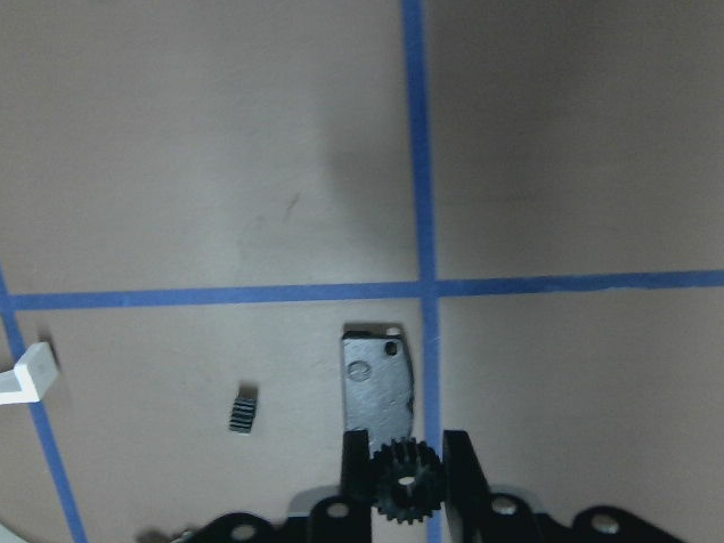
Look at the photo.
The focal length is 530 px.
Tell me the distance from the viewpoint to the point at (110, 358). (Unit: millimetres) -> 311 mm
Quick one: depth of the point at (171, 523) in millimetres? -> 353 mm
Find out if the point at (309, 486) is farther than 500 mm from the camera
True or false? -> false
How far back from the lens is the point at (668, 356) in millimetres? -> 308 mm
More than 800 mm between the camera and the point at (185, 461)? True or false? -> false
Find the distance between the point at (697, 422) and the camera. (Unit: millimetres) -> 324 mm
